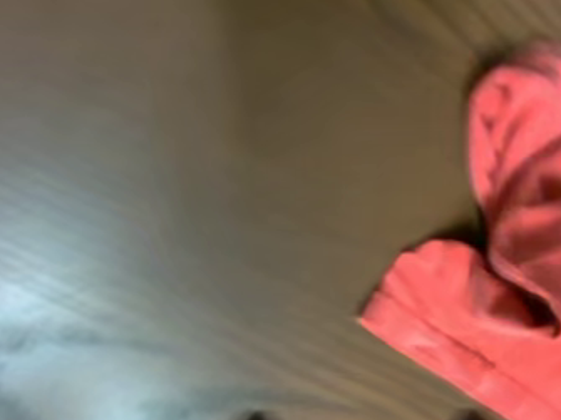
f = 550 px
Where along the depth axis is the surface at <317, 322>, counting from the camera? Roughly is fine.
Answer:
Maybe 27 cm.
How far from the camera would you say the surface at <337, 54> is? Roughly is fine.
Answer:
I'd estimate 25 cm.
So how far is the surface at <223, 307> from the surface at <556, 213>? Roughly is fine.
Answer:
About 18 cm.
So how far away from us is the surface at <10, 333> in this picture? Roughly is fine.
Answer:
Maybe 25 cm.
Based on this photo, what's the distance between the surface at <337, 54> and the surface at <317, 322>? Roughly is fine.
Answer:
approx 13 cm
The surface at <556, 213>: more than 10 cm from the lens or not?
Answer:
yes
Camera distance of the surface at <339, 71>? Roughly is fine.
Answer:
About 26 cm from the camera.
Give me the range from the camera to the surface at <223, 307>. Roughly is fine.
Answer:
The surface at <223, 307> sits about 26 cm away.
